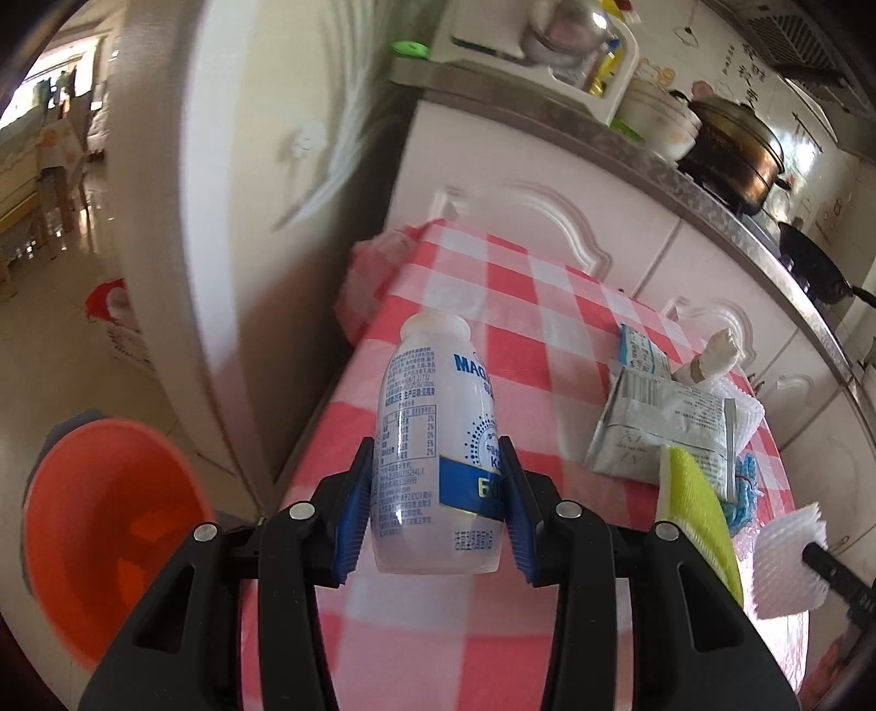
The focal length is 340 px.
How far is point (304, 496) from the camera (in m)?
0.14
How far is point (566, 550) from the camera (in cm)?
6.7
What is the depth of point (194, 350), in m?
0.25
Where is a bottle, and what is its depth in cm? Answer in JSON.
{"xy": [436, 505], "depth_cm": 8.3}
